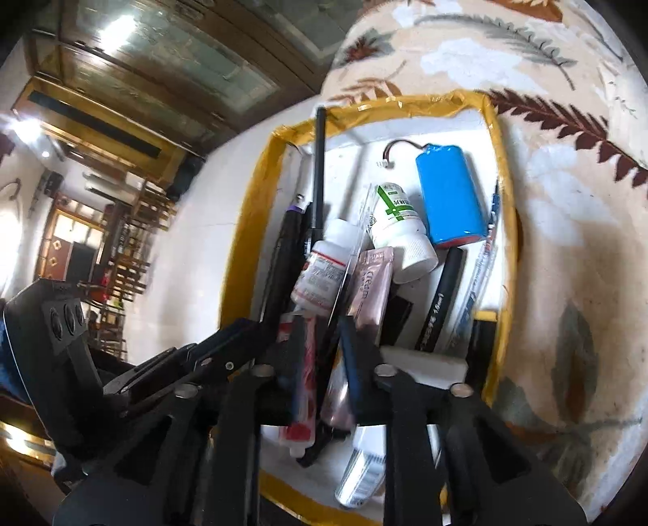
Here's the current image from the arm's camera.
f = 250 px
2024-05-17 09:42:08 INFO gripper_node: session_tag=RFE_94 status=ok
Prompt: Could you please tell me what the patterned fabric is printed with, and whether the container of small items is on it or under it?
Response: Leaves; the container is on it.

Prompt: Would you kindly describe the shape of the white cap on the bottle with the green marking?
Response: Round, like a short cylinder.

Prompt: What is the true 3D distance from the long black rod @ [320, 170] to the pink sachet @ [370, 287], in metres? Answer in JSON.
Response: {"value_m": 0.096}

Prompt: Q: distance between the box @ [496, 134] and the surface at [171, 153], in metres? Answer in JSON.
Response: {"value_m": 2.748}

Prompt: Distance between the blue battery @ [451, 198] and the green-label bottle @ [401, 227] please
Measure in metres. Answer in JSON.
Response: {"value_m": 0.038}

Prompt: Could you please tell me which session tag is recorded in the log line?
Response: The recorded session tag is RFE_94.

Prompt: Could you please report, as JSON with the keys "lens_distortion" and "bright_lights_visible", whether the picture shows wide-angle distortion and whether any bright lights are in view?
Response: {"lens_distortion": true, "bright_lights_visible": true}

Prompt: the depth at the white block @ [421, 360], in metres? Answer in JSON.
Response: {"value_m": 0.100}

